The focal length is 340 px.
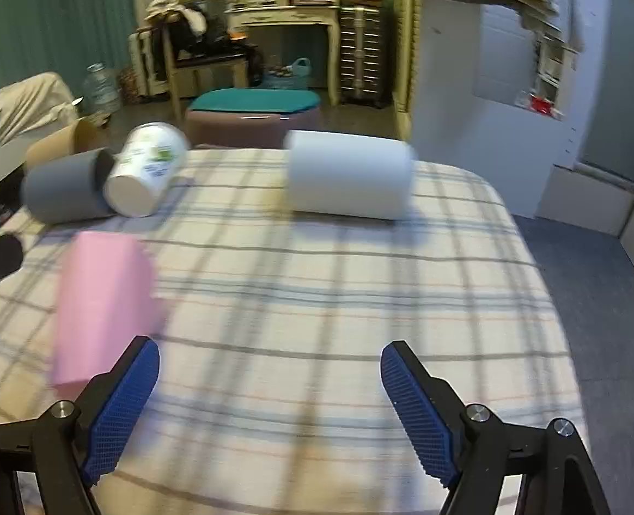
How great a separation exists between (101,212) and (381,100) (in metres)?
2.227

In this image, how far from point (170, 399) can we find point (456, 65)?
116.2 cm

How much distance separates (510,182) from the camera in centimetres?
114.1

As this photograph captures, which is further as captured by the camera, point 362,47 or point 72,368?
point 362,47

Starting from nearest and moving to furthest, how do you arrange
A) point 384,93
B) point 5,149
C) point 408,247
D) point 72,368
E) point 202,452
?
point 72,368 < point 202,452 < point 408,247 < point 5,149 < point 384,93

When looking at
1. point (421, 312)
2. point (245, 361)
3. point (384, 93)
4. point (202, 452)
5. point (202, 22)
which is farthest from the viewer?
point (384, 93)

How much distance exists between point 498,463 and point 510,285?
217 mm

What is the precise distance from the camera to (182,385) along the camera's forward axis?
173 millimetres

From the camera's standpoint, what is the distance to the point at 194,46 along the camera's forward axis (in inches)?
57.04

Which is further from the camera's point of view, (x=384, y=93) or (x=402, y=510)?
(x=384, y=93)

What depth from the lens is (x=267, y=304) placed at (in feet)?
0.725

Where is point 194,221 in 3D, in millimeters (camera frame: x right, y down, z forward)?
(-111, -32, 289)

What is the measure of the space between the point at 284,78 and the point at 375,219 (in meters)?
1.728

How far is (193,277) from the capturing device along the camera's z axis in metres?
0.237

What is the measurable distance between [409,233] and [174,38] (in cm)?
177.4

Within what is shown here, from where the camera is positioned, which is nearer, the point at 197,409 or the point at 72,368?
the point at 72,368

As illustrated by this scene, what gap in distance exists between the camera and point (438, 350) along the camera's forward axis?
7.74 inches

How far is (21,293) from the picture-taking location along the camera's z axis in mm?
210

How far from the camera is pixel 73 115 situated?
1274 mm

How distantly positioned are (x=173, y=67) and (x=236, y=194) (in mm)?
1654

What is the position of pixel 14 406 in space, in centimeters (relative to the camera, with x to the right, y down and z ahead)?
(-19.5, 10.3, 13.7)

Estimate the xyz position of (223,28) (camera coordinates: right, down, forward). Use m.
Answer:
(-0.489, -1.308, 1.528)

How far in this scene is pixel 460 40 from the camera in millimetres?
844
